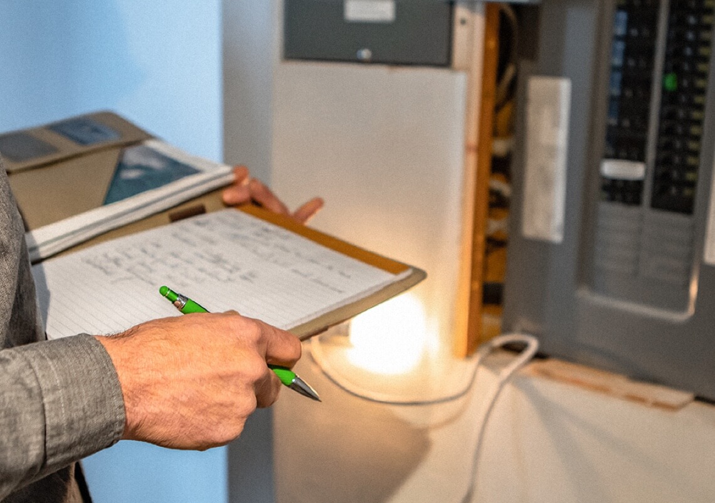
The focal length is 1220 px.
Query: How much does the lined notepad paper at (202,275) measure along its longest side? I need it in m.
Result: 0.289 m
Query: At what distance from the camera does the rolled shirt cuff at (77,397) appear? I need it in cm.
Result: 73.9 cm
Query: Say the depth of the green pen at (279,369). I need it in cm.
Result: 84.8 cm
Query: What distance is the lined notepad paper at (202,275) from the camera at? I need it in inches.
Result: 37.4 in
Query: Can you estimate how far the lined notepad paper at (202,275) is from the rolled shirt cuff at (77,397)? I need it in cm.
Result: 22.8 cm
